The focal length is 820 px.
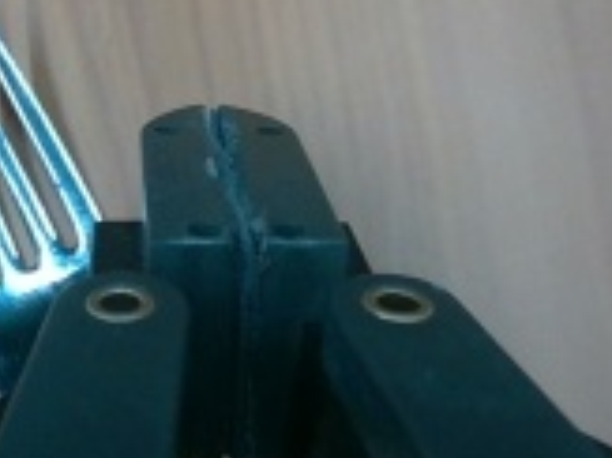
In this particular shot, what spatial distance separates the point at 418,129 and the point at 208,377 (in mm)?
54

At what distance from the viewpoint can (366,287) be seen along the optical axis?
7.6 cm

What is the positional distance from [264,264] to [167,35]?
0.06 m

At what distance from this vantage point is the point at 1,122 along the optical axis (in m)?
0.12

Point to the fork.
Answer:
(20, 294)

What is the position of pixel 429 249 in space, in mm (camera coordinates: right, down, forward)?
(16, 3, 115)

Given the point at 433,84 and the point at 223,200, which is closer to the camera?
the point at 223,200

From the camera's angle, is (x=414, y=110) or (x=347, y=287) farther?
(x=414, y=110)

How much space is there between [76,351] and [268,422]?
25 millimetres

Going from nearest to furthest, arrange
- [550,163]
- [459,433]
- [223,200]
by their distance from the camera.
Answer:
[459,433] < [223,200] < [550,163]

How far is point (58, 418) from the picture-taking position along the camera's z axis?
0.183 ft

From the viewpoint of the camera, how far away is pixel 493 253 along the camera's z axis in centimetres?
11.4

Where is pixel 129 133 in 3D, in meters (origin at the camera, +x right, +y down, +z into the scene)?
(-0.026, -0.014, 0.119)

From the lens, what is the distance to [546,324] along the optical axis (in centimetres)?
11.2

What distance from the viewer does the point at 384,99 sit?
4.70 inches

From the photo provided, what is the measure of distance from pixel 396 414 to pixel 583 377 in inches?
2.27

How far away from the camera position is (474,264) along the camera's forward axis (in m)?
0.11

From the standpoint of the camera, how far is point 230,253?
76mm
